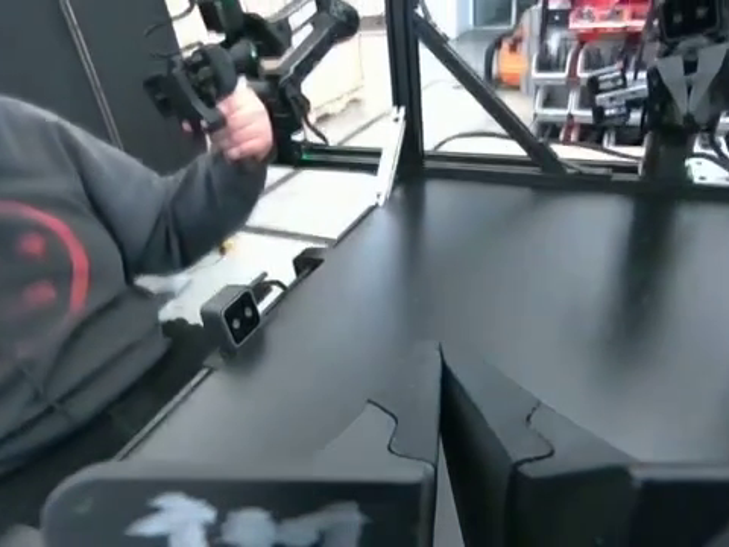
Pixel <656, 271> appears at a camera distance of 19.5 inches.
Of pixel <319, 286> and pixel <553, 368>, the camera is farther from pixel <319, 286>.
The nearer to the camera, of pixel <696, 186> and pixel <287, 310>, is pixel <287, 310>.
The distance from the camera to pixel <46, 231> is 23.7 inches.
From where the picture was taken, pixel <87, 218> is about 26.0 inches away.
